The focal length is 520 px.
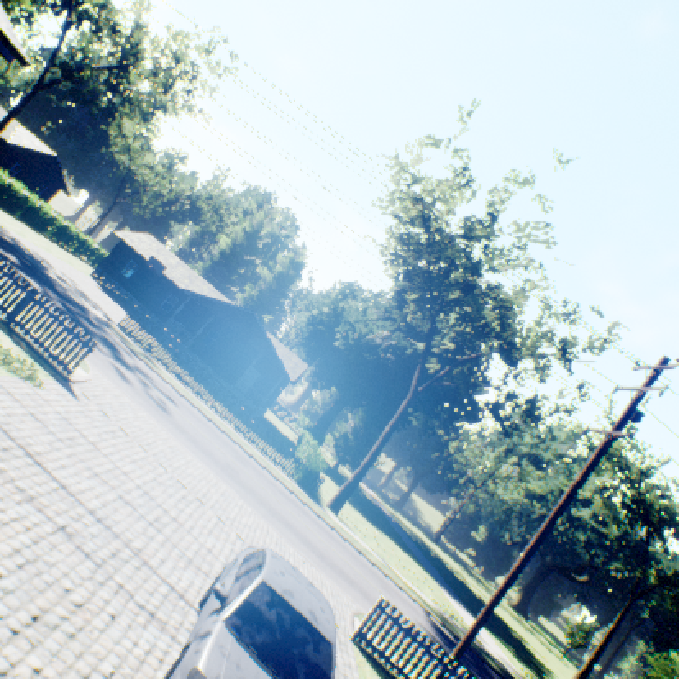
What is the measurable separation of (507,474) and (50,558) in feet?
275

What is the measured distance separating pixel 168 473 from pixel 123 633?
23.9 ft

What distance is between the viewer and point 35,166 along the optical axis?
156ft

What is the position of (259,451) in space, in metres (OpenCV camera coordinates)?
(-4.58, 6.13, 29.40)

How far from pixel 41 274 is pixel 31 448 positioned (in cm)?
2022

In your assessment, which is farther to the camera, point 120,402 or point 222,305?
point 222,305

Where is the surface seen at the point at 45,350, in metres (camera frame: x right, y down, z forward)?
(-8.39, 0.29, 14.12)

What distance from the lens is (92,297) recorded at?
110ft

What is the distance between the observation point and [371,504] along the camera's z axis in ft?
195

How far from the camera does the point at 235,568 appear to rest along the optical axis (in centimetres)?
851

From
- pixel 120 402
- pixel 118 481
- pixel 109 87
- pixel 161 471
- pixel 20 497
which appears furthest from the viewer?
pixel 109 87

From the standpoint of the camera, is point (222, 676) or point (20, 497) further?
point (20, 497)

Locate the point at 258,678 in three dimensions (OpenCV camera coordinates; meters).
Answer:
(-0.96, 3.79, 6.18)

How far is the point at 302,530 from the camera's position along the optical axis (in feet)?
67.4

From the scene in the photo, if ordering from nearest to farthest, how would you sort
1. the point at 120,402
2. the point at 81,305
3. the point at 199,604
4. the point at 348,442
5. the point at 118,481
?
1. the point at 199,604
2. the point at 118,481
3. the point at 120,402
4. the point at 81,305
5. the point at 348,442

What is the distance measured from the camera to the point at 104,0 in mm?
33450

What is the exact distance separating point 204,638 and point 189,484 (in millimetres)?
8601

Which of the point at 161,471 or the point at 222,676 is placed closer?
the point at 222,676

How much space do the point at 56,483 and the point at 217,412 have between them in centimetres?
2133

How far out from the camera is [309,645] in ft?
23.5

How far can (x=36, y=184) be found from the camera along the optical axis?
49.6 m

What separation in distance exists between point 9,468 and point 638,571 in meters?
50.6

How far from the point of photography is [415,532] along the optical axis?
250 ft
